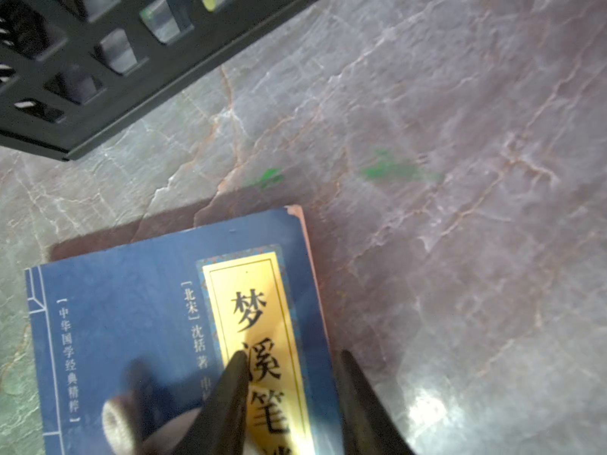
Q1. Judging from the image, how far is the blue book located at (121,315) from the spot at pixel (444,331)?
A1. Roughly 13.1 centimeters

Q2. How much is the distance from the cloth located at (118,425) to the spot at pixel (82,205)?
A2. Roughly 9.4 centimeters

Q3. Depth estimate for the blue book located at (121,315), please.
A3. Roughly 10.5 centimeters

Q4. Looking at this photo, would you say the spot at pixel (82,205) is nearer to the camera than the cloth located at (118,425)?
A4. No

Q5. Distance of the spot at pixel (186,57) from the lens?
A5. Roughly 10.1 centimeters

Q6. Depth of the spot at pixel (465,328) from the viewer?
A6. Roughly 9.9 centimeters

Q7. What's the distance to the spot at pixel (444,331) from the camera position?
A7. Roughly 10.0 centimeters

